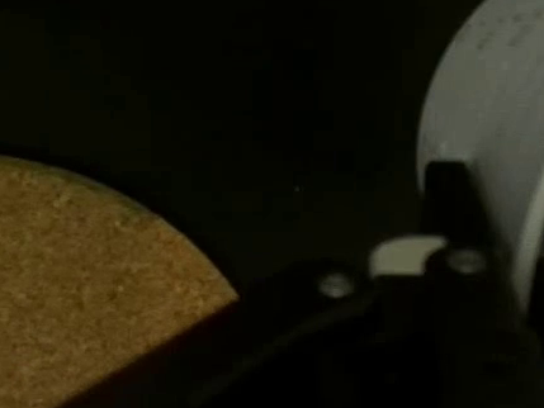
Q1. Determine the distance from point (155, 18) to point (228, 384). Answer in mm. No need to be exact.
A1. 169 mm

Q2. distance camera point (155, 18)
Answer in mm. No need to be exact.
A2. 254 mm

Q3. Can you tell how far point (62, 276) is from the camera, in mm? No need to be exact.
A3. 265 mm

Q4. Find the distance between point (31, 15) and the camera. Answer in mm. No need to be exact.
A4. 254 mm

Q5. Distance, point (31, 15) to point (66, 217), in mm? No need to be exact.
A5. 57 mm

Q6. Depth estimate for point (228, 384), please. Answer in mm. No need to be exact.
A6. 103 mm

